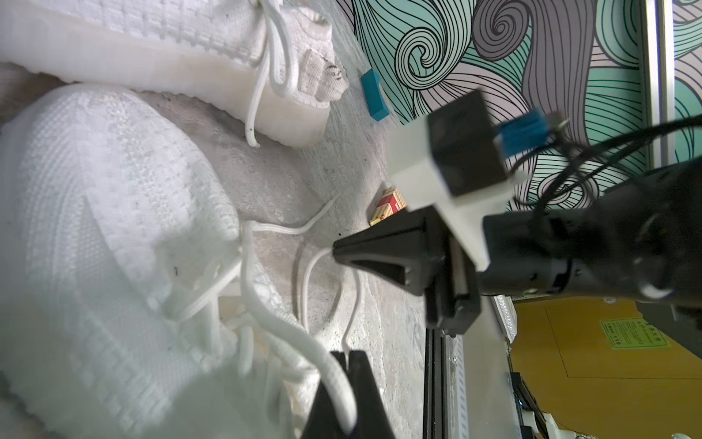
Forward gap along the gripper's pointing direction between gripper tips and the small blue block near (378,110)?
39.3 centimetres forward.
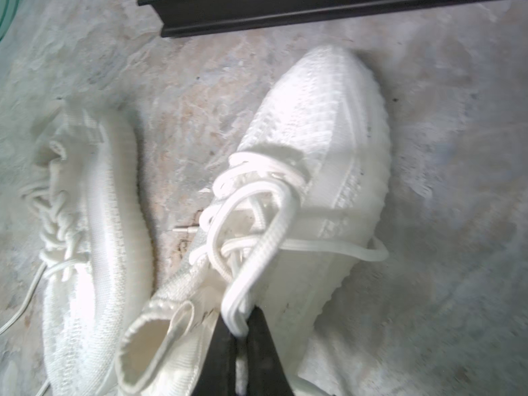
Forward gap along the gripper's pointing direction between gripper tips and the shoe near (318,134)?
6.7 centimetres forward.
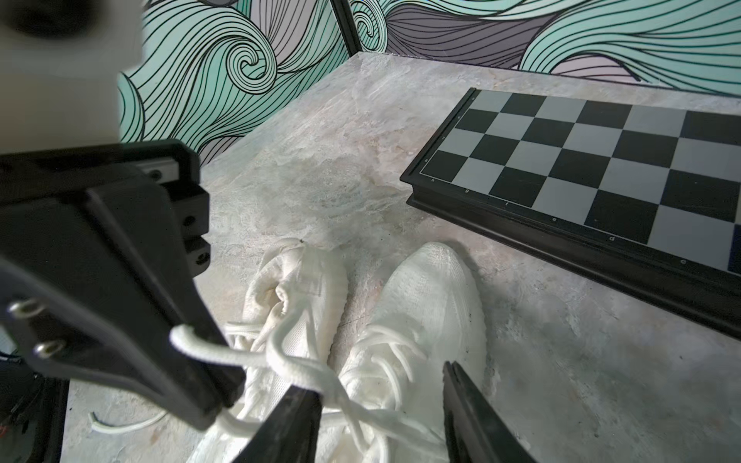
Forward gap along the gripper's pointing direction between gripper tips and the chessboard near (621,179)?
13.4 centimetres forward.
